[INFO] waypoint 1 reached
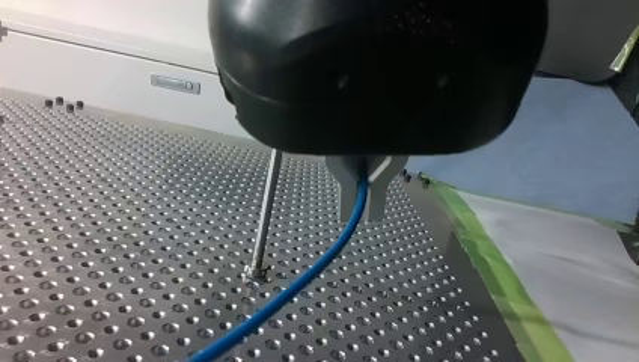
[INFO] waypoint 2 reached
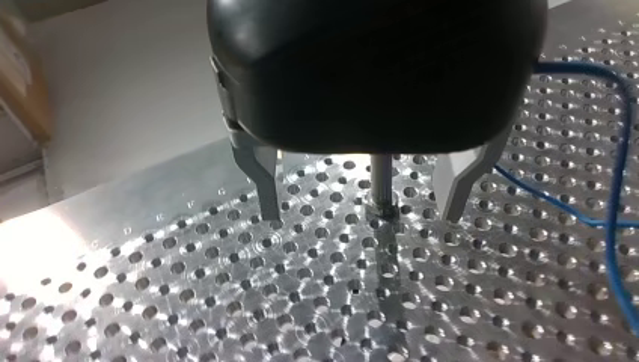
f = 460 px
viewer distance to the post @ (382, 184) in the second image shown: 246 millimetres
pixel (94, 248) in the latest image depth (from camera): 270 millimetres
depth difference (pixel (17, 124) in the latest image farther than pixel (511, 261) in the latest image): 1056 millimetres
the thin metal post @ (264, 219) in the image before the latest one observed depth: 329 millimetres
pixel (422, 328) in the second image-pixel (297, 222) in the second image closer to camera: pixel (422, 328) in the second image
